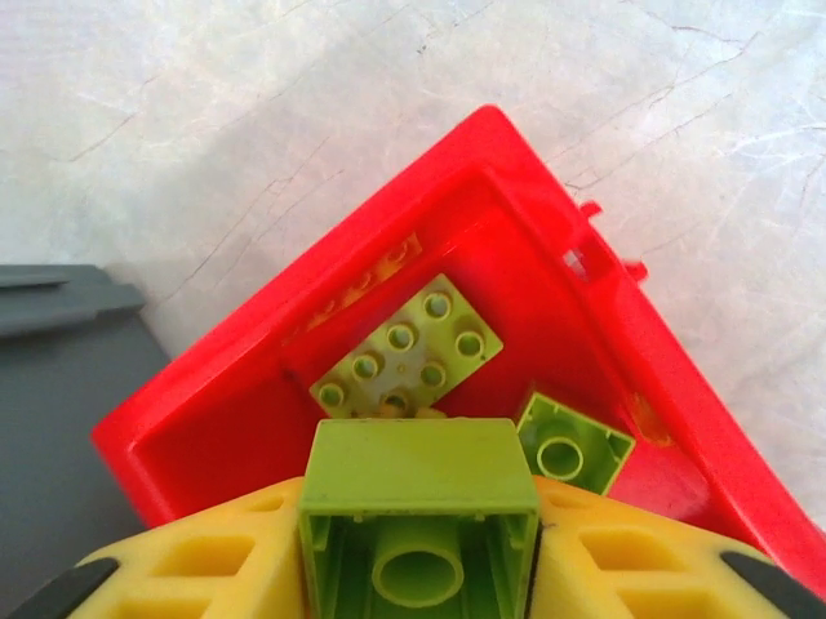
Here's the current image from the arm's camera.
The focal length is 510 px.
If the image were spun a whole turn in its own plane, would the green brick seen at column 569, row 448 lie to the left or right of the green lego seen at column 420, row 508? Right.
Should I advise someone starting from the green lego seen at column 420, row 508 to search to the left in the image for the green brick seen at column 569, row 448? No.
